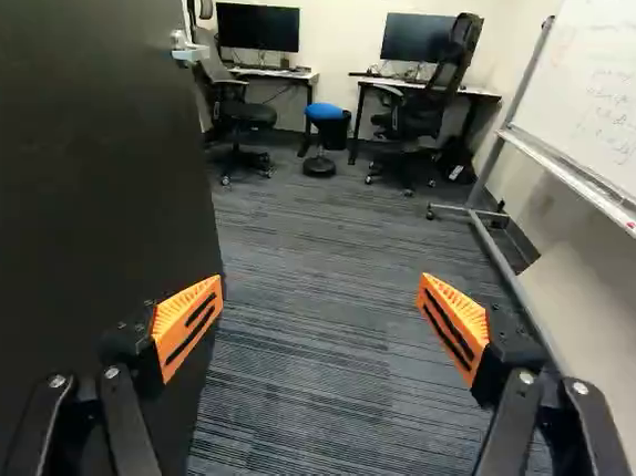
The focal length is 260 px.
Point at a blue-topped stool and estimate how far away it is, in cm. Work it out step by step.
Position in the image: (331, 121)
Edge pixels: (325, 176), (328, 103)
Size in the image = sqrt((328 - 325)**2 + (176 - 103)**2) = 73 px
Actual size ~ 61.2 cm
Distance = focal length * actual size / size in the image = 260 * 61.2 / 73 = 218.0 cm
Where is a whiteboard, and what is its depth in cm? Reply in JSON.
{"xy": [590, 100], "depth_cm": 101.1}
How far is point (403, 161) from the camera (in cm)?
251.4
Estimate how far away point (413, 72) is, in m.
2.61
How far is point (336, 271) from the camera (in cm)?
144.4
